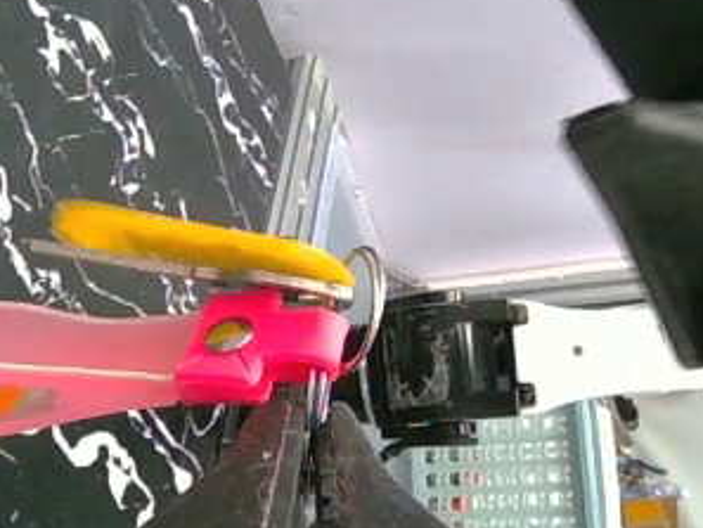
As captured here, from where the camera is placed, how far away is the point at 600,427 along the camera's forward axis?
83.3 cm

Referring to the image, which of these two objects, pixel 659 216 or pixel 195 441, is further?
pixel 195 441

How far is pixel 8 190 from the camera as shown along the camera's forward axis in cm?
34.2

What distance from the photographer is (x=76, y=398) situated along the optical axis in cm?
14.3

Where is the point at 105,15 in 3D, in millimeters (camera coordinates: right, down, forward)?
(-115, -116, 433)

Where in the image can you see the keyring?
(29,389)

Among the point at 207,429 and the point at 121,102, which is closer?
the point at 121,102

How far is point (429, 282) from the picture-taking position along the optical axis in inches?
37.24

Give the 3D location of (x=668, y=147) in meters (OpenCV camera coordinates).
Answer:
(0.049, -0.018, 0.145)

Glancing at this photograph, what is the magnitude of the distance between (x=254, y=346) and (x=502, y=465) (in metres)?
0.741

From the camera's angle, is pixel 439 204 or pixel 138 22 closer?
pixel 138 22

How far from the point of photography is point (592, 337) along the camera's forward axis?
1.734ft

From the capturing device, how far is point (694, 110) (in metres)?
0.148

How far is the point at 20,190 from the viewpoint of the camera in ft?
1.150

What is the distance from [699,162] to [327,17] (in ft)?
1.926

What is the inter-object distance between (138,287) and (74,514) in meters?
0.115

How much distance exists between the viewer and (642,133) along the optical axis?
14.3 centimetres

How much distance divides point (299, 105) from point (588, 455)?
0.396 meters
